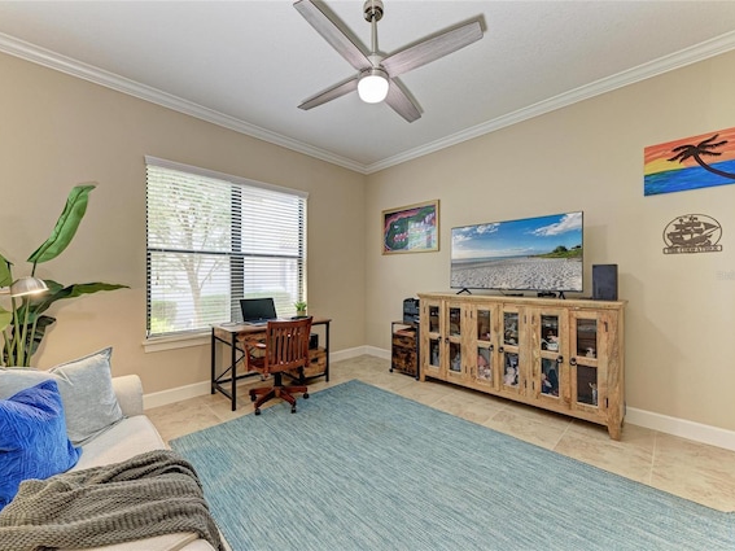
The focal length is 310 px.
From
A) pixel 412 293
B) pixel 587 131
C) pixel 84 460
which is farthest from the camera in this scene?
pixel 412 293

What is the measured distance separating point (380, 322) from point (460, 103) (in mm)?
2937

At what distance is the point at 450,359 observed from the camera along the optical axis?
342cm

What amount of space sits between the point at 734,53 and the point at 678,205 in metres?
1.06

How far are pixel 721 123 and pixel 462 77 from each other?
1869mm

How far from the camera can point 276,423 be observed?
258 cm

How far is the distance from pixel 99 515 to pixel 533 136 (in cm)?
405

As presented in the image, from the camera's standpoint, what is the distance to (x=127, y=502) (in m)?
0.96

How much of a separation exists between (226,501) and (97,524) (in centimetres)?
99

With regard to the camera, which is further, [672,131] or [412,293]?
[412,293]

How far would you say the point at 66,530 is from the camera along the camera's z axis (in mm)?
822

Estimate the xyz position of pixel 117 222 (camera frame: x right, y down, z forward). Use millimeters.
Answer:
(-2204, -466, 2611)

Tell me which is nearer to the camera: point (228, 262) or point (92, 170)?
point (92, 170)

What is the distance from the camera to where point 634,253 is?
2.76 meters

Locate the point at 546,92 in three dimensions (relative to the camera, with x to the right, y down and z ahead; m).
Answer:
(1.63, -1.68, 2.99)

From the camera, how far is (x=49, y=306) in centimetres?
225

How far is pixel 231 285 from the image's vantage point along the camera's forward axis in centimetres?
336

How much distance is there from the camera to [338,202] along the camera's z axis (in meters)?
4.47

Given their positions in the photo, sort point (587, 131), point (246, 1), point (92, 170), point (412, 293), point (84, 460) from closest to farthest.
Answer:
point (84, 460) < point (246, 1) < point (92, 170) < point (587, 131) < point (412, 293)

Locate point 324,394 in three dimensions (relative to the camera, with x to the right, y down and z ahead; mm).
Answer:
(-456, 1230, 3208)

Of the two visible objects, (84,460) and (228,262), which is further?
(228,262)

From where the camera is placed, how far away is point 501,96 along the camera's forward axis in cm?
302

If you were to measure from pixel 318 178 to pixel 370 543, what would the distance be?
150 inches
